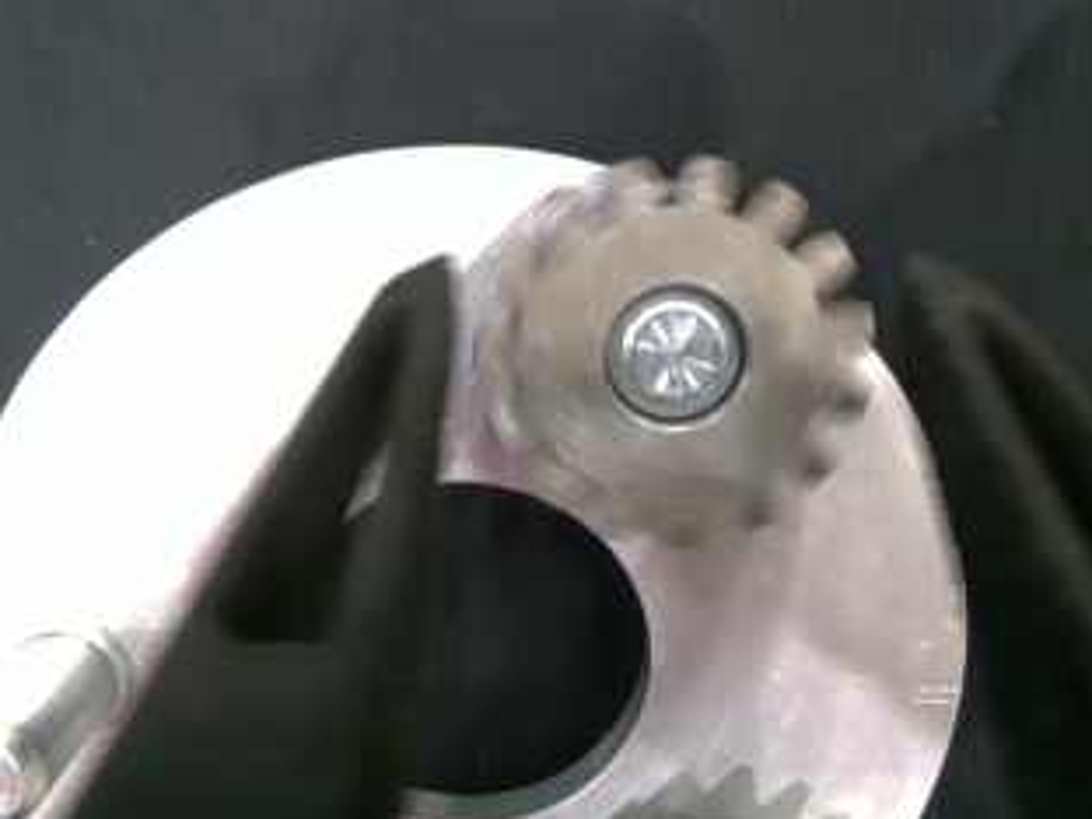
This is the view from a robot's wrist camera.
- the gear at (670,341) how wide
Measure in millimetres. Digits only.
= 40
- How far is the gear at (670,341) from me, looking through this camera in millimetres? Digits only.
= 114
